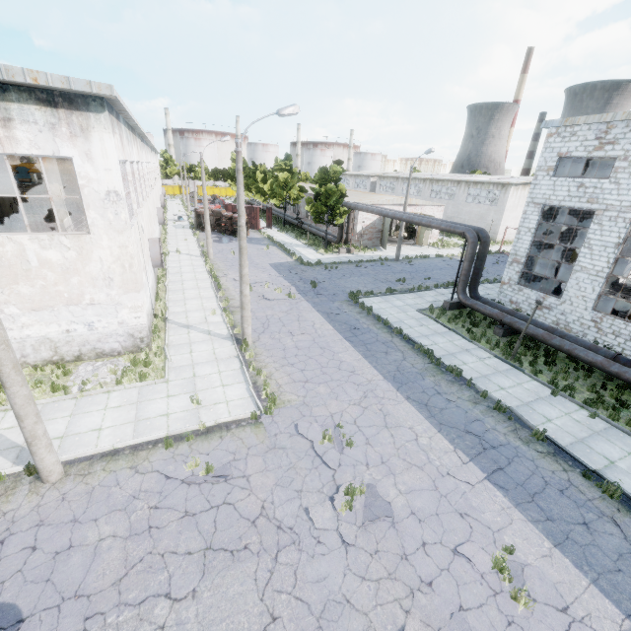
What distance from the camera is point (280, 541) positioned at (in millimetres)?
7449

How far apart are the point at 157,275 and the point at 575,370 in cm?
2605

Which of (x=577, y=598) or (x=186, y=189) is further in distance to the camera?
(x=186, y=189)

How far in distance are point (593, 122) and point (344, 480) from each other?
21.1 metres

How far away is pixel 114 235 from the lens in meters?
12.3

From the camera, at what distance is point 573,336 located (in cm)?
1552

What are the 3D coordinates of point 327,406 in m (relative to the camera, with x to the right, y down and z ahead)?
(0.46, 3.42, 11.83)

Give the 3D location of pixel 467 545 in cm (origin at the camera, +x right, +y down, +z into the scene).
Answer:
(362, 548, 751)

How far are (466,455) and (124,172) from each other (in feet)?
59.9

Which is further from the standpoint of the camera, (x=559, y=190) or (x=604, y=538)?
(x=559, y=190)

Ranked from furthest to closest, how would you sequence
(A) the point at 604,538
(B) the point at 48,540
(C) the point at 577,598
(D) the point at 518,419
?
(D) the point at 518,419 → (A) the point at 604,538 → (B) the point at 48,540 → (C) the point at 577,598

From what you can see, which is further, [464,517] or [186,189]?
[186,189]

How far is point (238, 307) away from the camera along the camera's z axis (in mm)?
19844

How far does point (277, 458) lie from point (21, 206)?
12.3 metres

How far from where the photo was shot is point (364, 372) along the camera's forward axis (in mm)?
14023

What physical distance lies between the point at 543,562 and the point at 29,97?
19271mm

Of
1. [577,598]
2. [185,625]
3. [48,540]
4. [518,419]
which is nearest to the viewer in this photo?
[185,625]

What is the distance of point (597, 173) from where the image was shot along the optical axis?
21.2m

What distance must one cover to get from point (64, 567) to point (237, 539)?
359 cm

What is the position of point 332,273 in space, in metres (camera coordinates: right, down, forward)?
(1.50, -3.65, 27.52)

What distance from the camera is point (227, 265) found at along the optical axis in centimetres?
2805

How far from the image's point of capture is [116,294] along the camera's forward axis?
13.2m

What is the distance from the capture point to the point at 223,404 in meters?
11.6
